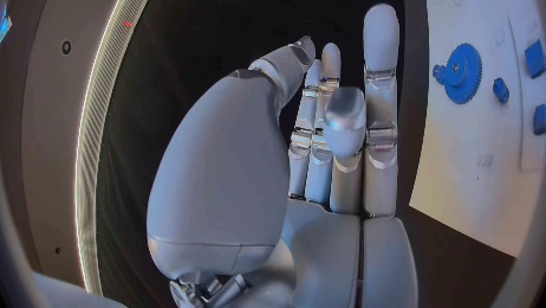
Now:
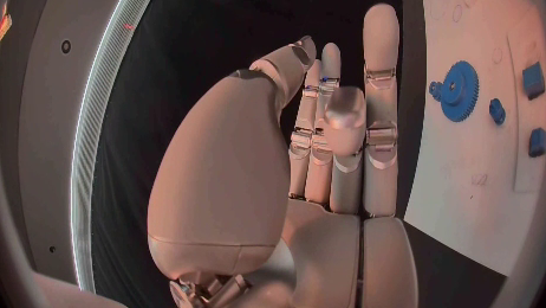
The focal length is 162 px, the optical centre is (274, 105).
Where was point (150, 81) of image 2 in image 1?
[152, 76]
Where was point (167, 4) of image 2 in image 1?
out of view
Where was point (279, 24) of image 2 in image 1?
[280, 14]
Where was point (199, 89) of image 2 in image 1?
[200, 82]
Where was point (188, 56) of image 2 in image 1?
[189, 50]
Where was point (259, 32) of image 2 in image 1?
[260, 23]
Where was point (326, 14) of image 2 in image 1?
[327, 3]
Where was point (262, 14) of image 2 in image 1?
[263, 5]
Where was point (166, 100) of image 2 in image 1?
[167, 94]
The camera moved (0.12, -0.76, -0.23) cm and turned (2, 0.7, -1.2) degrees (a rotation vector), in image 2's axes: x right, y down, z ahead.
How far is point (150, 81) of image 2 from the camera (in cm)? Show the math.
In image 1: (152, 76)
Lens distortion: too large to triangulate
Depth by eye ≈ 76.5 cm
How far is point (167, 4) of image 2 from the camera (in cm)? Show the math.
In image 1: out of view, so can't triangulate
Depth by eye ≈ 86.7 cm
